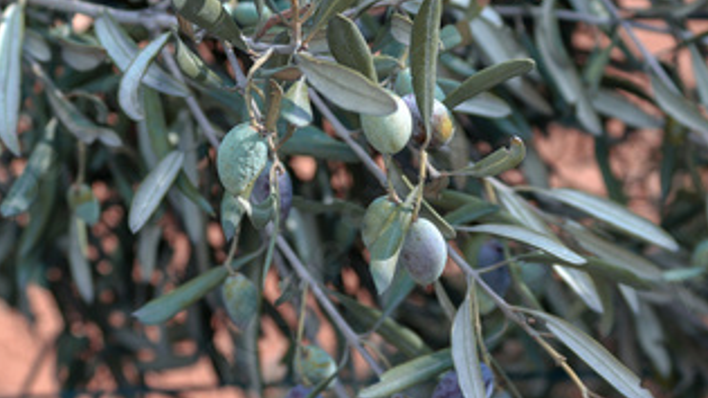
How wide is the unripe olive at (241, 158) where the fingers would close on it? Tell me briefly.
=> The unripe olive at (241, 158) is approximately 0.014 meters in width.
